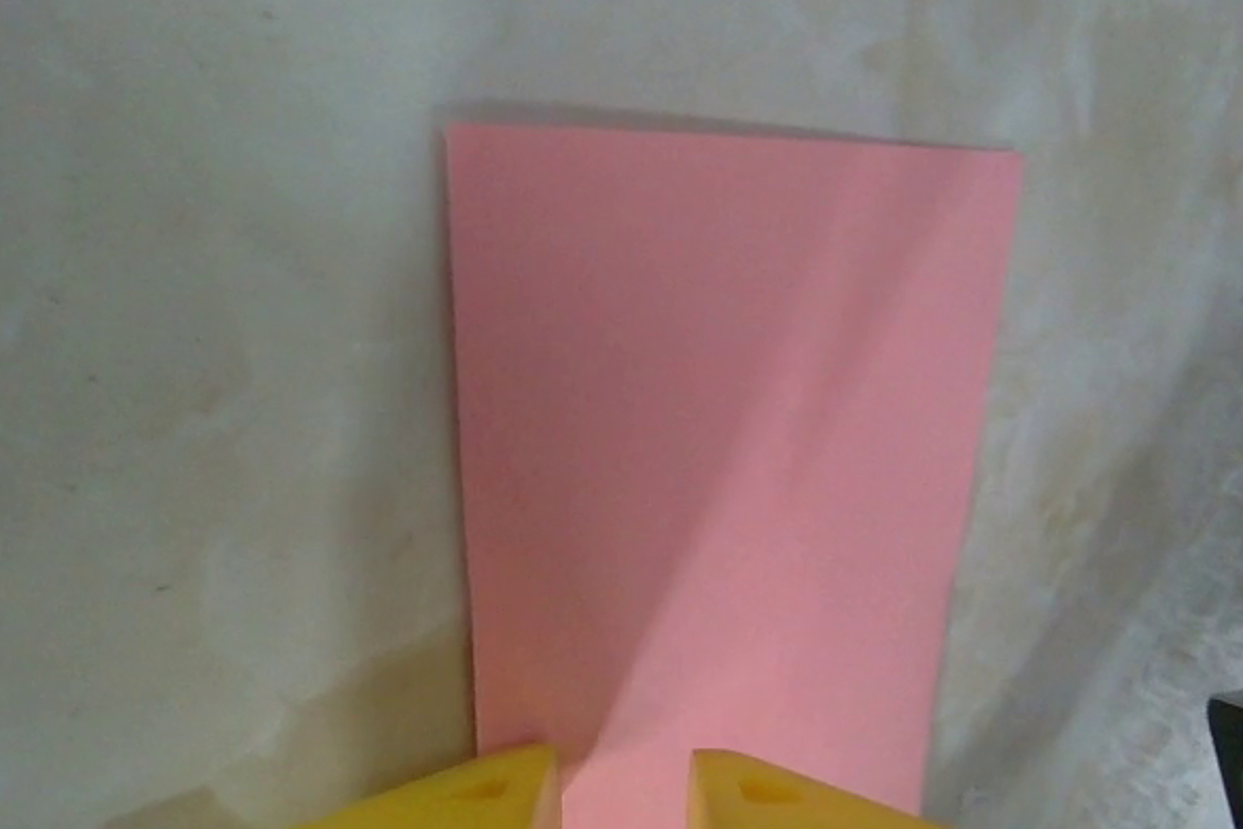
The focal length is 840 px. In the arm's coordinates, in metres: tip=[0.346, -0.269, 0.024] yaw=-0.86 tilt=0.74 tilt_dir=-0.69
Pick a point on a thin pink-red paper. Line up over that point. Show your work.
Thin pink-red paper: at (724, 338)
Spot straight below the gripper: (581, 755)
Error right in the image: about 0.021 m
Error up in the image: about 0.047 m
Image right, in the arm's axes = (cos(yaw), sin(yaw)) = (cos(-0.86), sin(-0.86)) = (0.652, -0.758)
Image up, in the arm's axes = (-sin(yaw), cos(yaw)) = (0.758, 0.652)
Move = error right * image right + error up * image up = 0.021 * (0.652, -0.758) + 0.047 * (0.758, 0.652) = (0.049, 0.015) m
Goal = tip + move = (0.346, -0.269) + (0.049, 0.015) = (0.395, -0.254) m
Length of the move = sqrt(0.049^2 + 0.015^2) = 0.051 m
Lined up before moving (within 0.02 m)? 0.051 >= 0.02, so no
